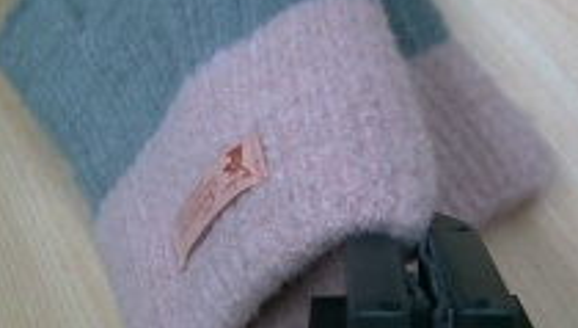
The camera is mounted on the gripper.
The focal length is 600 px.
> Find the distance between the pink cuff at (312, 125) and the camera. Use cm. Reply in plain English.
It's about 12.3 cm away.
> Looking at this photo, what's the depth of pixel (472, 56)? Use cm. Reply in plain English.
Roughly 17.8 cm.
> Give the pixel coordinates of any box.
I can't tell, because I don't see any box.
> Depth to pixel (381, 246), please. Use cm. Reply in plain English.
It's roughly 9.6 cm from the lens.
